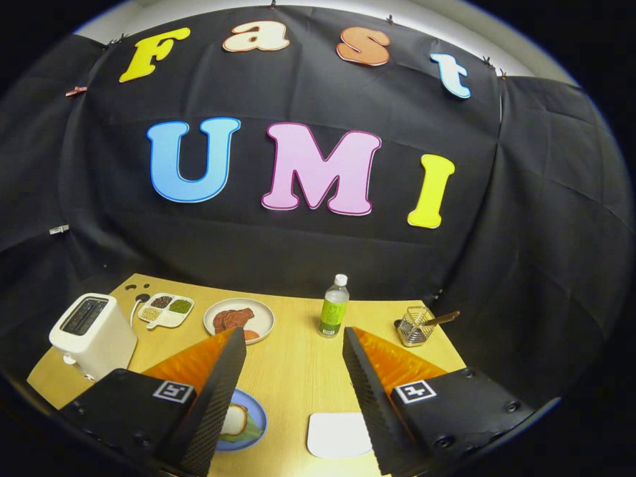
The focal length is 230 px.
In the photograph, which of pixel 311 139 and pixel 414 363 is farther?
pixel 311 139

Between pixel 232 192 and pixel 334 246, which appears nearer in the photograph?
pixel 232 192

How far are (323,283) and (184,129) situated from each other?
0.785 metres

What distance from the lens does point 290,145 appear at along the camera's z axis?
65.9 centimetres

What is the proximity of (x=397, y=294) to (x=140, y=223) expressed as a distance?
3.498 ft

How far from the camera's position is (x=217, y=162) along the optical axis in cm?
65.2

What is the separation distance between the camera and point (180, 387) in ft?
0.199

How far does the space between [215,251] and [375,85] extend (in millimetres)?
865

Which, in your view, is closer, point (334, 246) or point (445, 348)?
point (445, 348)

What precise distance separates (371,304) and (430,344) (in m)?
0.281

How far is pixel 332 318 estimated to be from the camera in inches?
22.80

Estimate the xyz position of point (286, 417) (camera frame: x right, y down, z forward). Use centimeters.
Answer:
(-5.4, 41.4, 33.6)

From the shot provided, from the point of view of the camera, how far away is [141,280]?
0.733 metres

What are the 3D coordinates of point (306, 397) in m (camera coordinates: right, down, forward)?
(-0.015, 0.395, 0.399)

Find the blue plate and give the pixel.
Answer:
(258,422)

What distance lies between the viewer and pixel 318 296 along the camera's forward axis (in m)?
0.861

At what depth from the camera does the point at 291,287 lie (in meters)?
0.837

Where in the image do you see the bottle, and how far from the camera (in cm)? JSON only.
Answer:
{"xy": [334, 306], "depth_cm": 56.5}

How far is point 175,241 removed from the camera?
2.428 ft
